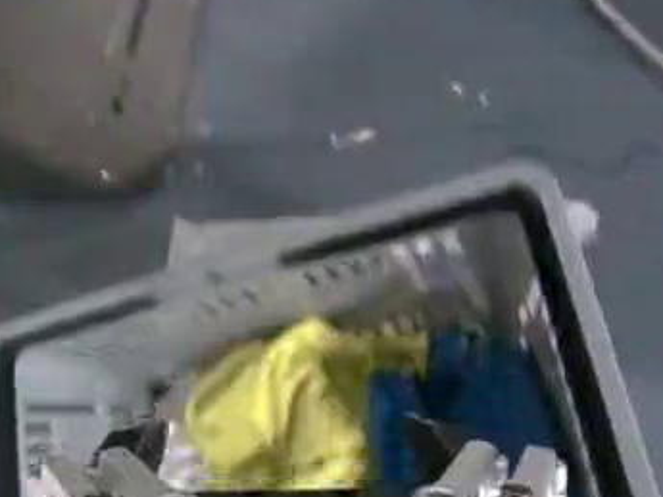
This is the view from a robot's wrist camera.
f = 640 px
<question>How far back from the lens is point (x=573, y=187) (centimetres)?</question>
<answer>Roughly 49.9 centimetres.</answer>
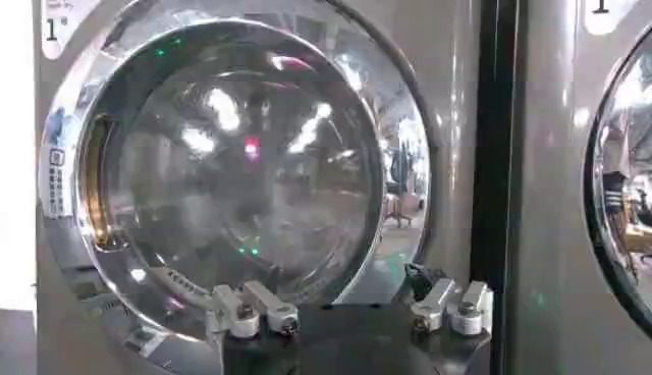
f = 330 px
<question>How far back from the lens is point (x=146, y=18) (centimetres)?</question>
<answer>Roughly 46.9 centimetres.</answer>
